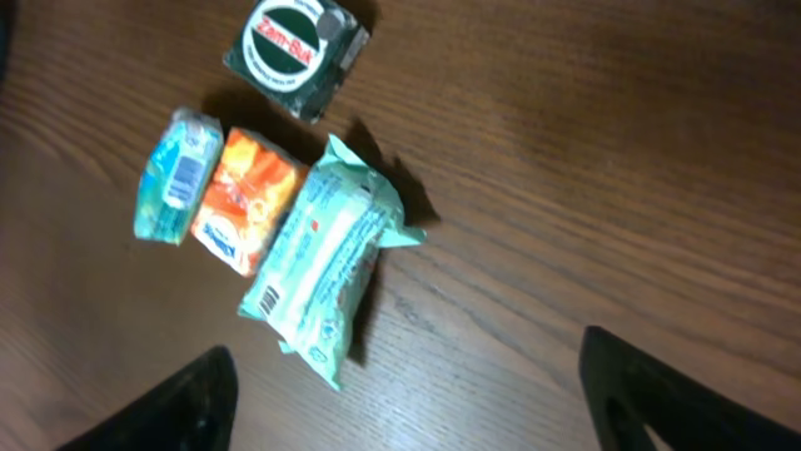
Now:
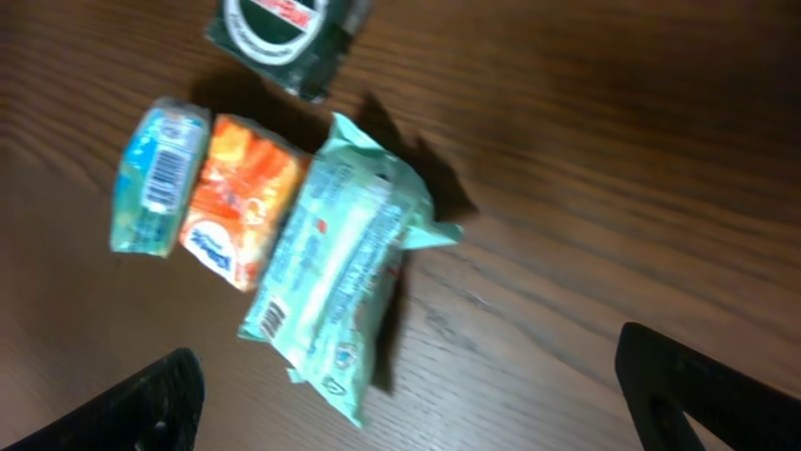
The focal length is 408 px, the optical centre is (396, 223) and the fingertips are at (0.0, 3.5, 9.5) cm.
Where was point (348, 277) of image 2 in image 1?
[334, 267]
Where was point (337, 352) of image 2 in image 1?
[322, 326]
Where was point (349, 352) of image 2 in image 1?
[332, 327]
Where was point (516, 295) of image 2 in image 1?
[466, 287]
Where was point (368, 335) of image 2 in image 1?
[348, 314]
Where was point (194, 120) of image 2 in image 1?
[211, 132]
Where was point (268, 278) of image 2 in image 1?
[266, 266]
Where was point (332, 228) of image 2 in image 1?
[322, 228]
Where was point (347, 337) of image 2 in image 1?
[331, 315]
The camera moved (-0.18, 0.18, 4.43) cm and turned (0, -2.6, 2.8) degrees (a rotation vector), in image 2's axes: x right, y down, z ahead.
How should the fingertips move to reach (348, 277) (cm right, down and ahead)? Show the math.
Same point in image 1: (334, 267)
Lens distortion: small
Without the rotation = (334, 267) rotated by (0, 2.6, -2.8) degrees = (355, 269)
Disparity in y = 269 - 277 = -8 px, too small to triangulate
Depth by eye: about 16.8 cm
Right of the camera = (x - centre x) * depth / focal length = (348 - 396) * 16.8 / 408 = -2.0 cm
Down from the camera = (y - centre y) * depth / focal length = (277 - 223) * 16.8 / 408 = 2.2 cm
Offset = (right, down, depth) - fingertips = (-2.0, 2.2, 16.8) - (0.0, 3.5, 9.5) = (-2.0, -1.3, 7.3) cm
Would closing now pinch that exact spot? no
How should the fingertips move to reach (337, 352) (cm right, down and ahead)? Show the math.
Same point in image 1: (322, 326)
Lens distortion: small
Without the rotation = (322, 326) rotated by (0, 2.6, -2.8) degrees = (346, 328)
Disparity in y = 328 - 352 = -24 px
Pixels from centre = 328 - 223 = 105 px
Depth = (focal length * move down - pixels from centre * move ahead) / disparity = (408 * 0.18 - 105 * 4.43) / (-24) = (73.44 - 465.15) / (-24) = -391.71 / (-24) = 16.3 cm
Right of the camera = (x - centre x) * depth / focal length = (337 - 396) * 16.3 / 408 = -2.4 cm
Down from the camera = (y - centre y) * depth / focal length = (352 - 223) * 16.3 / 408 = 5.2 cm
Offset = (right, down, depth) - fingertips = (-2.4, 5.2, 16.3) - (0.0, 3.5, 9.5) = (-2.4, 1.7, 6.8) cm
Would closing now pinch that exact spot? no
